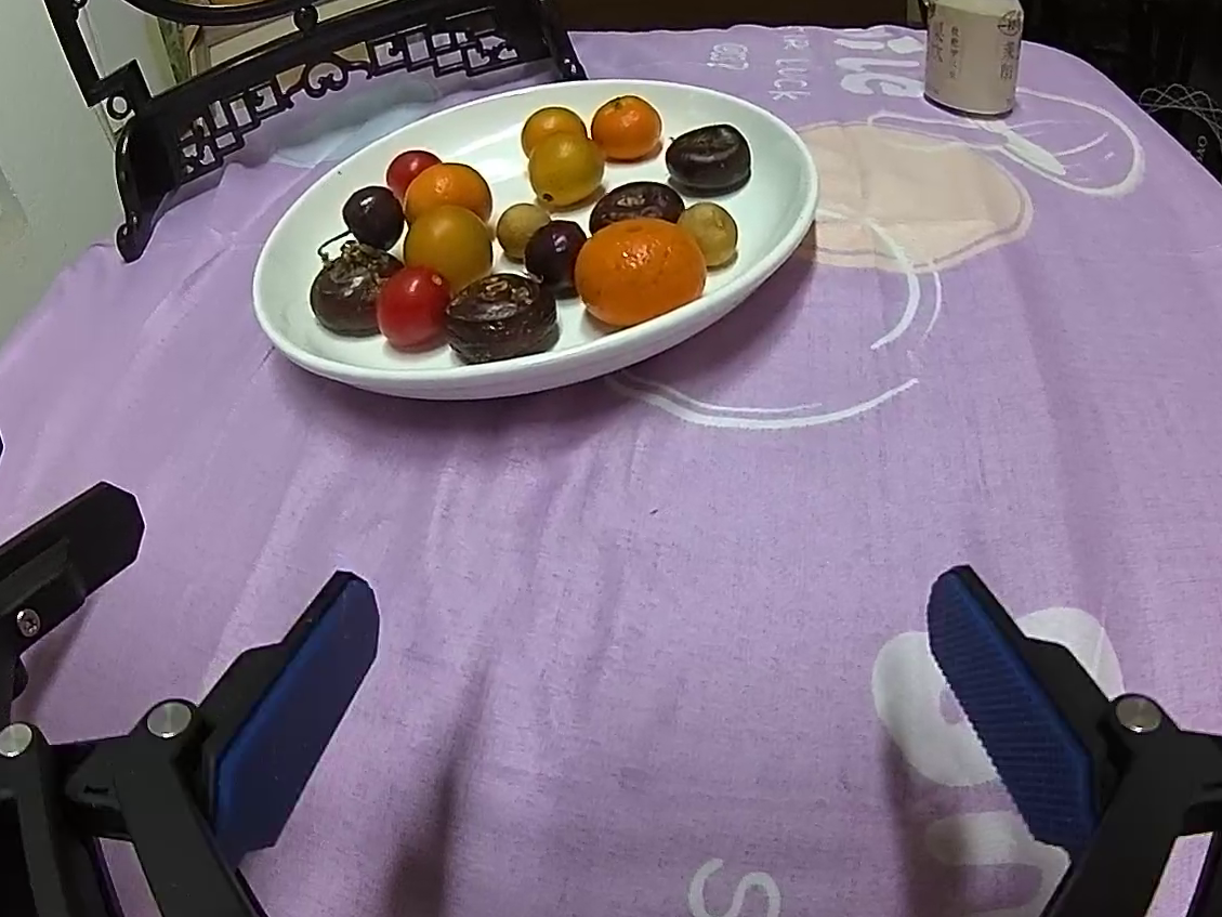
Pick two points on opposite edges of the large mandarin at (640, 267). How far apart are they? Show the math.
Real size ≈ 4.6 cm
Opposite edges: (578, 294), (699, 242)
Size in the image = √((699 − 578)² + (294 − 242)²) = 132 px
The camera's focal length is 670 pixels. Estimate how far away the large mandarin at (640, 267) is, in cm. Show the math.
Distance = focal length × real size ÷ size in the image = 670 × 4.6 ÷ 132 = 23.3 cm
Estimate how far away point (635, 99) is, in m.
0.338
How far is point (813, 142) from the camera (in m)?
0.359
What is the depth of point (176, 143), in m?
0.422
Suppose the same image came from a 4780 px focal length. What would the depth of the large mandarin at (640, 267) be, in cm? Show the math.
Distance = focal length × real size ÷ size in the image = 4780 × 4.6 ÷ 132 = 166.6 cm
